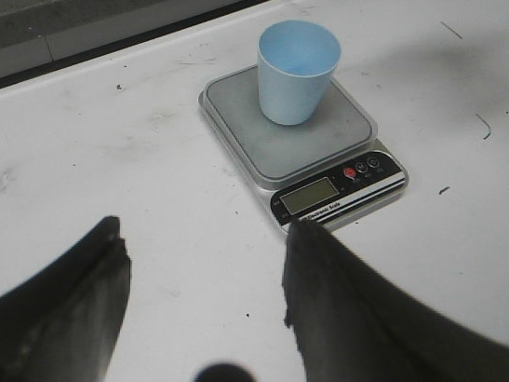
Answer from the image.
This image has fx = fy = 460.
A straight line from the cup seen at (299,53) to the scale seen at (324,170) would be 4.6 in long.
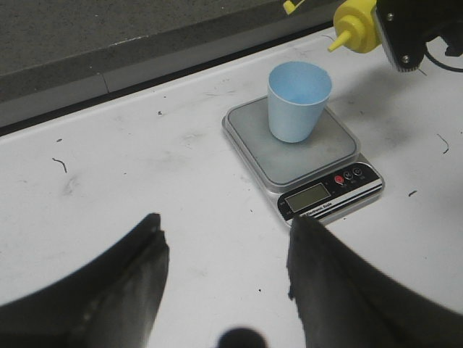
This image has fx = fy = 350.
A straight line from the scale seen at (319,177) to the cup seen at (299,85) would be 4.6 in long.
